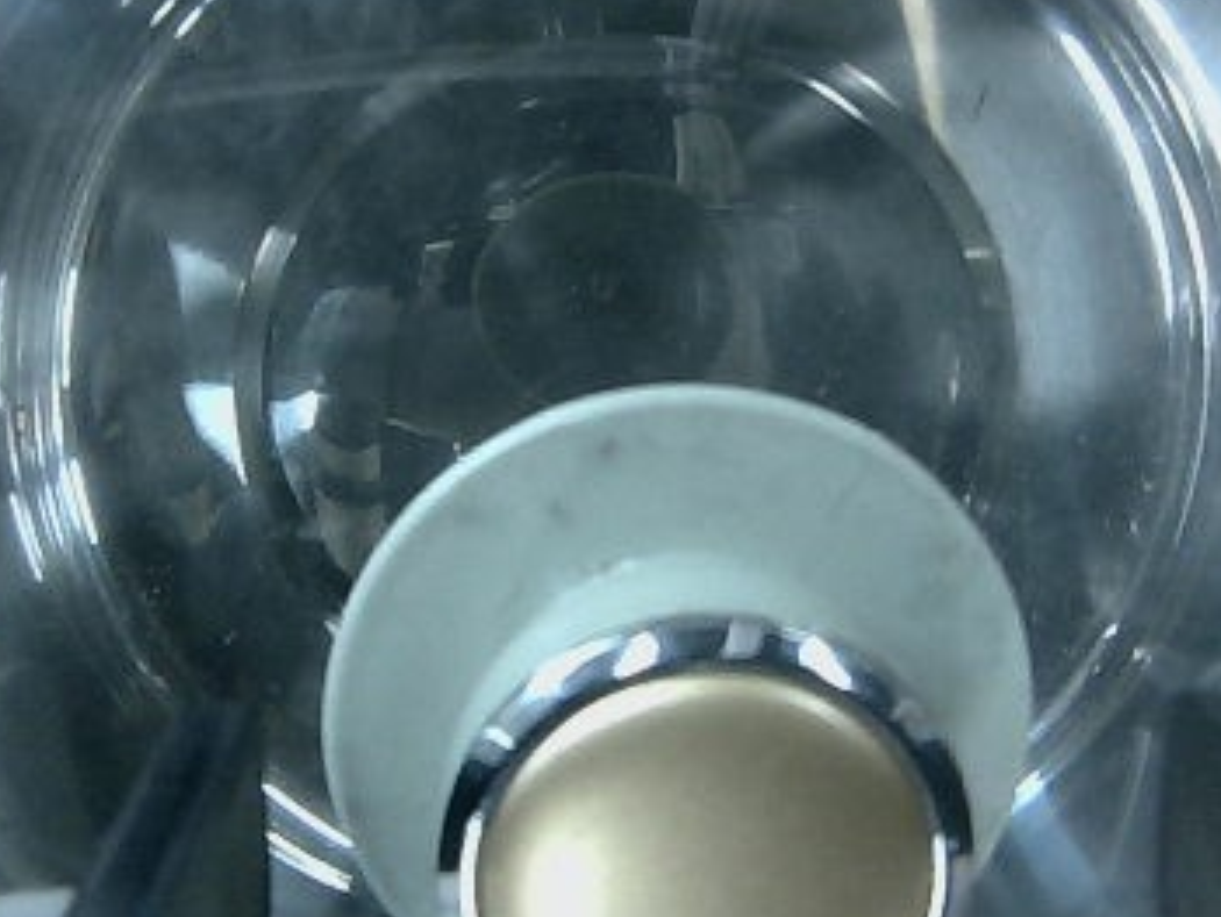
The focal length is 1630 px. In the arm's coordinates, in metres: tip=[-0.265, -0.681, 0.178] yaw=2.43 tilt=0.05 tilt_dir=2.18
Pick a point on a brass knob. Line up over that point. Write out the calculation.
Brass knob: at (727, 873)
Where the gripper would land: (711, 759)
Offset right in the image ≈ -0.001 m
Offset up in the image ≈ 0.002 m
Image right, in the arm's axes = (cos(yaw), sin(yaw)) = (cos(2.43), sin(2.43)) = (-0.757, 0.653)
Image up, in the arm's axes = (-sin(yaw), cos(yaw)) = (-0.653, -0.757)
Move = offset right × image right + offset up × image up = -0.001 × (-0.757, 0.653) + 0.002 × (-0.653, -0.757) = (-0.001, -0.002) m
New position = tip + move = (-0.265, -0.681) + (-0.001, -0.002) = (-0.266, -0.683) m
Length of the move = √((-0.001)² + (-0.002)²) = 0.002 m
Lined up already (within 0.02 m)? 0.002 < 0.02, so yes
